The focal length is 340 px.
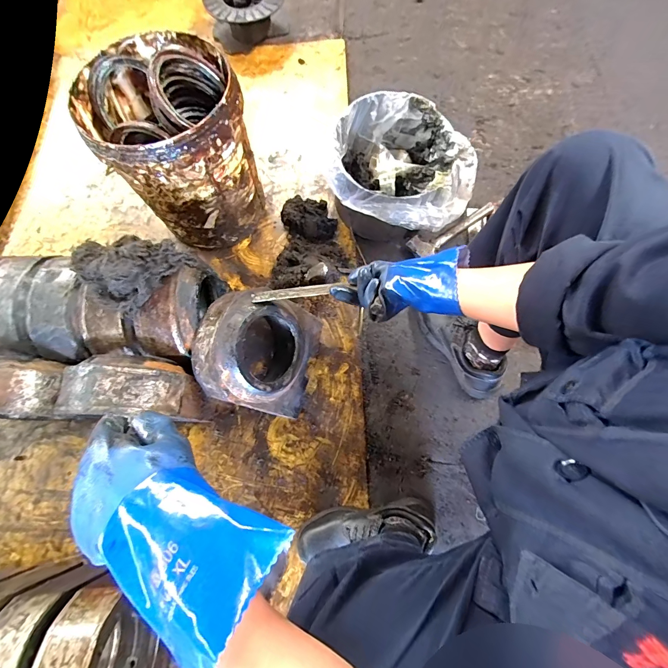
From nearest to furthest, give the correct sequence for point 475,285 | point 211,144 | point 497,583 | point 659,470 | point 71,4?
point 659,470
point 497,583
point 475,285
point 211,144
point 71,4

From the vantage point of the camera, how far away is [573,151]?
0.389m

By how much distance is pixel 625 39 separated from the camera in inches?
52.34

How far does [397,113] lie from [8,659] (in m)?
1.236

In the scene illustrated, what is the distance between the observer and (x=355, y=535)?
0.623 m

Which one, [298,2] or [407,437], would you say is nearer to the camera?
[407,437]

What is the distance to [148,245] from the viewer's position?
0.595 m

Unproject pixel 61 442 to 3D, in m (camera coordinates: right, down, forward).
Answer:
(-0.622, 0.248, 0.772)

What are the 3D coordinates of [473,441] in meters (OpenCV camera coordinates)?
(0.174, 0.134, 0.420)

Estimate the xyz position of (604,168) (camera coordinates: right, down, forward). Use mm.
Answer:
(303, -186, 380)

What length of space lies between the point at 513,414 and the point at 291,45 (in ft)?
4.511

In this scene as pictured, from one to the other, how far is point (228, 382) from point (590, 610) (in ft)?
1.734

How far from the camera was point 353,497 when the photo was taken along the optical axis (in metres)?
0.721

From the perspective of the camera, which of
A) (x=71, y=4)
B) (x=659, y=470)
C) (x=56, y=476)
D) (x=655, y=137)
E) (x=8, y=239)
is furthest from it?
(x=71, y=4)

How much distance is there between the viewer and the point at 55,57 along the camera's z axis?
1163 mm

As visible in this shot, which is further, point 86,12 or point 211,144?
point 86,12

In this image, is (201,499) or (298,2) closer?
(201,499)

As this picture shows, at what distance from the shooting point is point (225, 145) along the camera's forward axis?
662mm

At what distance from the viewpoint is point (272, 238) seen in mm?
924

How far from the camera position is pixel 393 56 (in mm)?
1205

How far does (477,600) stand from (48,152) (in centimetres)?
145.5

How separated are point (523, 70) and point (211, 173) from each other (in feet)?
4.002

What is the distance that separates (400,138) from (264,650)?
1049 mm
